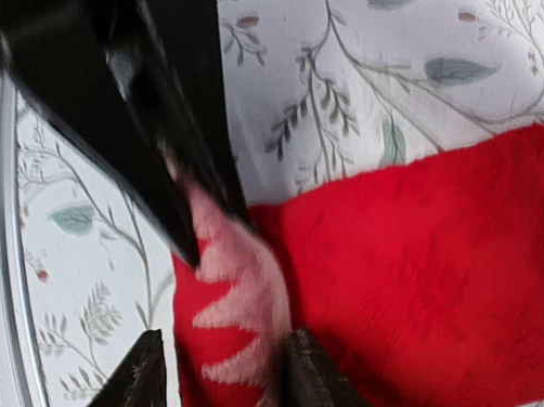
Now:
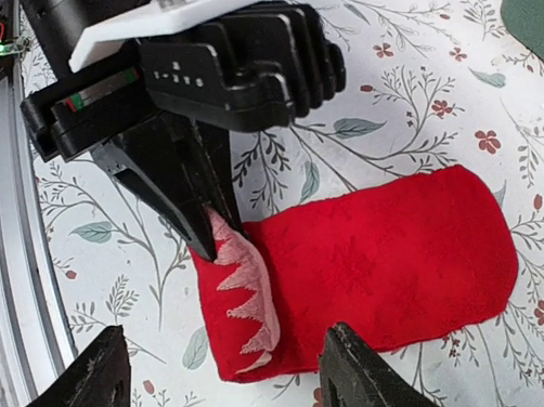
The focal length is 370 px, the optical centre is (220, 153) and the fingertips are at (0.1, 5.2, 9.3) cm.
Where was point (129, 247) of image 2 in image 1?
[114, 244]
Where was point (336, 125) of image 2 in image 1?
[428, 67]
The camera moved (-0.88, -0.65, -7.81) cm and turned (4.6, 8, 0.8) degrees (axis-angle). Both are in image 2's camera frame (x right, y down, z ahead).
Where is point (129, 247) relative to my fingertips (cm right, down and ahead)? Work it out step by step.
Match in image 1: (114, 244)
Lens distortion: small
Corrected for the turn = (114, 244) rotated by (-4.6, -8, -0.8) degrees = (54, 284)
Disparity in x = 54 - 129 = -75 px
Pixels from centre = 54 - 220 = -166 px
Depth = (focal length * move right - pixels from centre * move ahead) / disparity = (370 * (-0.88) - (-166) * (-7.81)) / (-75) = (-325.6 - 1296.46) / (-75) = -1622.06 / (-75) = 21.6 cm
Right of the camera ~ -5.6 cm
Down from the camera ~ 5.8 cm
From the fingertips = (right, down, depth) - fingertips = (-5.6, 5.8, 21.6) - (0.1, 5.2, 9.3) = (-5.7, 0.6, 12.3) cm
Between the fingers? no
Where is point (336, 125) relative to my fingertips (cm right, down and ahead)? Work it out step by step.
Match in image 1: (428, 67)
Lens distortion: too large to triangulate
Depth ~ 21.4 cm
Right of the camera ~ 6.9 cm
Down from the camera ~ -1.7 cm
From the fingertips = (right, down, depth) - fingertips = (6.9, -1.7, 21.4) - (0.1, 5.2, 9.3) = (6.8, -6.9, 12.1) cm
Between the fingers? no
